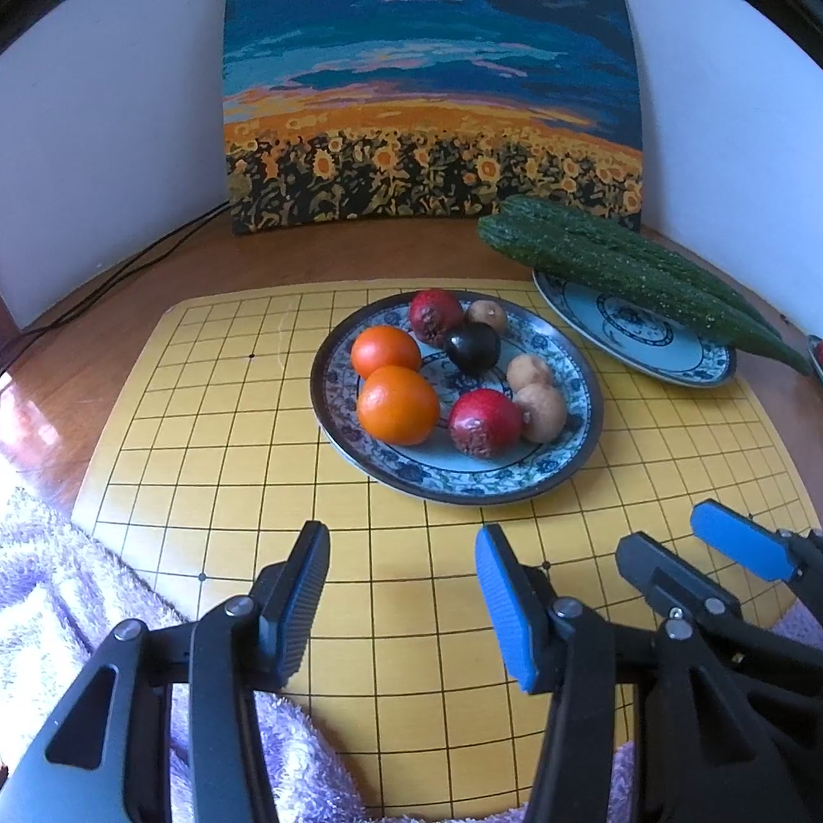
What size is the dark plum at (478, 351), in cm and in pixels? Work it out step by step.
Physical size ~ 2.9 cm
Opposite edges: (456, 324), (492, 369)
Size in the image = sqrt((492 - 456)**2 + (369 - 324)**2) = 58 px
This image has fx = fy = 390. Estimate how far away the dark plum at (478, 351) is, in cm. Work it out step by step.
Depth = focal length * physical size / size in the image = 390 * 2.9 / 58 = 19.5 cm
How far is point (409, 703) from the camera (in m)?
0.112
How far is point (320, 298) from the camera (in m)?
0.257
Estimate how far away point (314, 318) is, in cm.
24.3
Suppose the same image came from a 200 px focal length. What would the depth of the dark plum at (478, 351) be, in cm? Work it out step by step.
Depth = focal length * physical size / size in the image = 200 * 2.9 / 58 = 10.0 cm
